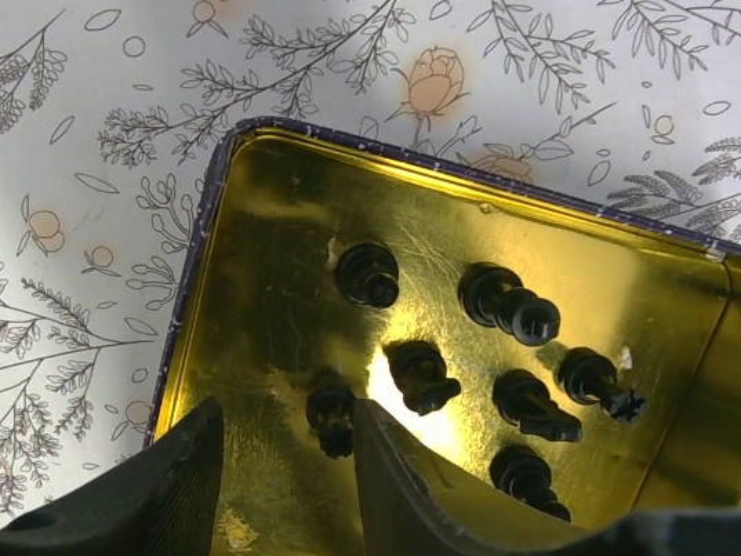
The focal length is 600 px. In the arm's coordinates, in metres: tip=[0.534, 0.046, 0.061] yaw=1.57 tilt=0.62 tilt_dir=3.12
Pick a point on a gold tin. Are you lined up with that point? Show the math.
Gold tin: pixel (282, 276)
Where the gripper would land if lowered straight down: (288, 355)
Gap right in the image ≈ -0.002 m
Gap up in the image ≈ 0.026 m
Image right, in the arm's axes = (cos(yaw), sin(yaw)) = (cos(1.57), sin(1.57)) = (0.001, 1.000)
Image up, in the arm's axes = (-sin(yaw), cos(yaw)) = (-1.000, 0.001)
Move = gap right × image right + gap up × image up = -0.002 × (0.001, 1.000) + 0.026 × (-1.000, 0.001) = (-0.026, -0.002) m
Target = tip + move = (0.534, 0.046) + (-0.026, -0.002) = (0.508, 0.044) m
Length of the move = √((-0.026)² + (-0.002)²) = 0.026 m
Lined up (within 0.02 m)? 0.026 ≥ 0.02, so no
